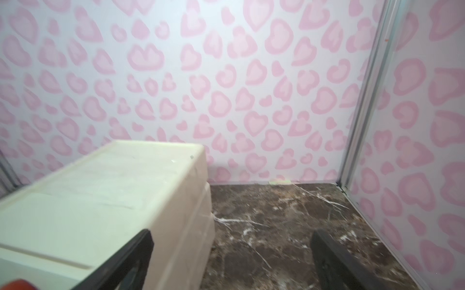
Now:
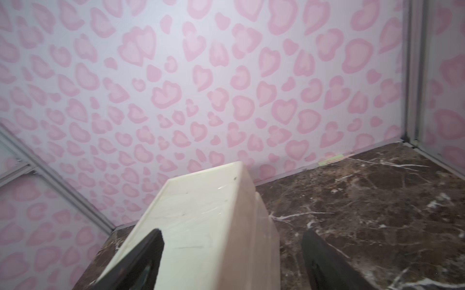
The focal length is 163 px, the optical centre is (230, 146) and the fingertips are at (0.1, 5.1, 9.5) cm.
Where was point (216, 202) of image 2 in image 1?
[164, 172]
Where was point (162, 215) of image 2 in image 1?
[95, 170]
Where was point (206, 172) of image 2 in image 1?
[162, 145]
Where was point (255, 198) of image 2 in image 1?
[204, 187]
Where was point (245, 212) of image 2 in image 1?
[191, 193]
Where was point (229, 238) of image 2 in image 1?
[167, 206]
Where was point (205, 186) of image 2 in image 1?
[154, 156]
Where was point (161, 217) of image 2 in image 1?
[93, 172]
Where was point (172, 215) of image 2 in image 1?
[107, 173]
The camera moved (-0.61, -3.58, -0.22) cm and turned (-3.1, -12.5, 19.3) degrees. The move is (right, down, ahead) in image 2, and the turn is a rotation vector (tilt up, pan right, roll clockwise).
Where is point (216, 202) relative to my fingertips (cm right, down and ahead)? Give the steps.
In image 1: (164, 172)
Lens distortion: small, but non-square pixels can throw off triangulation
Depth: about 23.7 cm
Right of the camera: about -2.0 cm
Down from the camera: about 7.6 cm
From the fingertips = (right, down, depth) - fingertips = (-2.0, 7.6, 23.7) - (0.1, 5.1, 9.5) = (-2.1, 2.5, 14.2) cm
Between the fingers? no
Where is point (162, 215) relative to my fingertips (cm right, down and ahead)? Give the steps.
In image 1: (95, 170)
Lens distortion: small, but non-square pixels can throw off triangulation
Depth: about 27.2 cm
Right of the camera: about -11.4 cm
Down from the camera: about 10.9 cm
From the fingertips = (right, down, depth) - fingertips = (-11.4, 10.9, 27.2) - (0.1, 5.1, 9.5) = (-11.5, 5.8, 17.7) cm
Between the fingers? no
